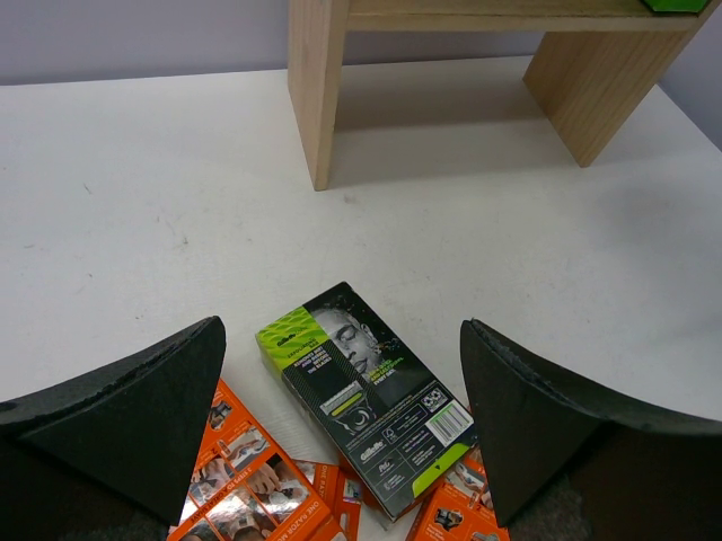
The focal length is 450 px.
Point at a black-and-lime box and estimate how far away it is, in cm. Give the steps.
Position in the image: (395, 422)
Edge pixels: (303, 304), (438, 478)
Size in pixels = √((438 - 303)² + (478 - 304)²) = 220 px
Real size ≈ 17.6 cm
Distance = focal length · real size / size in pixels = 450 · 17.6 / 220 = 36.0 cm
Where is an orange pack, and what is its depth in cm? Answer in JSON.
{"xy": [249, 495], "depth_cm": 31.3}
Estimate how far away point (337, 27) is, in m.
0.36
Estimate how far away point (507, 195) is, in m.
0.58
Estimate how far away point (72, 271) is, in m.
0.44
